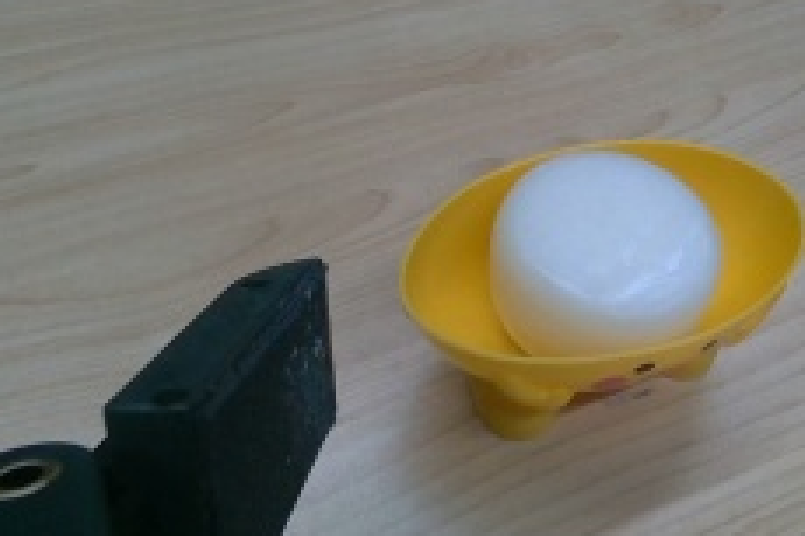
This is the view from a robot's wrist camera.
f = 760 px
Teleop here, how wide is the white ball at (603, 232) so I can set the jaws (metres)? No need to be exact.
Around 0.06 m across.

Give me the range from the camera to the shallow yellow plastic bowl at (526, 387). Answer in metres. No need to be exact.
Roughly 0.20 m from the viewpoint.

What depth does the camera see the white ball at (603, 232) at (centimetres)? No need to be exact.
21 cm.

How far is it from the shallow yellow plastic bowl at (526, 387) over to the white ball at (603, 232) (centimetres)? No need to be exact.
5 cm

